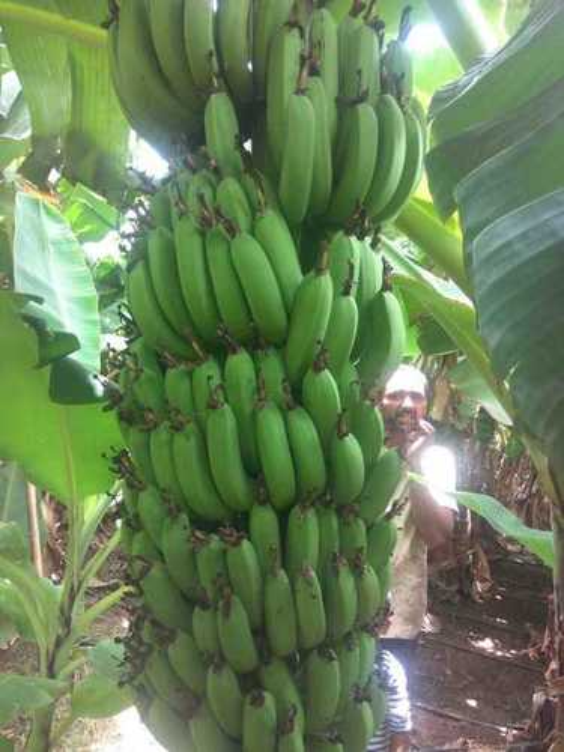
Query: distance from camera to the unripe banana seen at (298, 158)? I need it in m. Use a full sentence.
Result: The estimated depth of the unripe banana seen at (298, 158) from the camera is 1.405 m.
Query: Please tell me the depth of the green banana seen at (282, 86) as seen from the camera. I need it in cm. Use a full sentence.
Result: Measured from the camera, the green banana seen at (282, 86) is 142.3 cm away.
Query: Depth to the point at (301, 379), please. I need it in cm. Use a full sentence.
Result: Relative to the camera, the point at (301, 379) sits at a depth of 139.4 cm.
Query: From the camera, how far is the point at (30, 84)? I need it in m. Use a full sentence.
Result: The point at (30, 84) has a depth from the camera of 1.905 m.
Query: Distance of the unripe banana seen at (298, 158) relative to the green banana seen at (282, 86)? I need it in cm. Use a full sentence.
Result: The distance of the green banana seen at (282, 86) from the unripe banana seen at (298, 158) is about 9.4 cm.
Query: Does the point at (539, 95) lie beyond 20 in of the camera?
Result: yep
